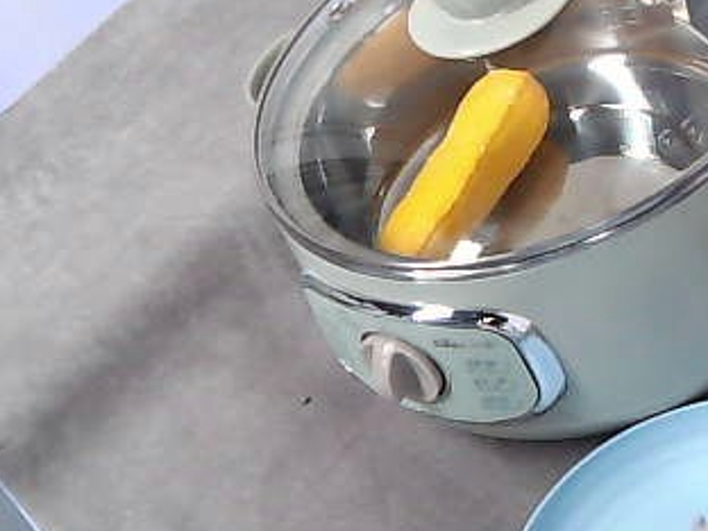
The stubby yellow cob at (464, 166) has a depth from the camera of 48.9 centimeters.
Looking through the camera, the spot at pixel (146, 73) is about 83.5 centimeters away.
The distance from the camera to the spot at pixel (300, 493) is 50.7 centimeters.
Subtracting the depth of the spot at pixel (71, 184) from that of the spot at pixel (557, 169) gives -23.0 centimeters.
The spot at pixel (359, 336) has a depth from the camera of 42.6 centimeters.
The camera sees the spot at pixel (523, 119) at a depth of 50.3 centimeters.
